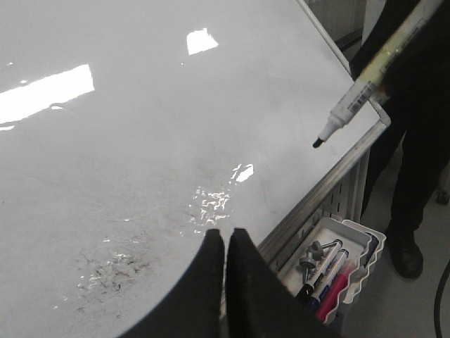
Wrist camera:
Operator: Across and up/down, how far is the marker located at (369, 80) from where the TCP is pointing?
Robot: Right 10 centimeters / up 4 centimeters.
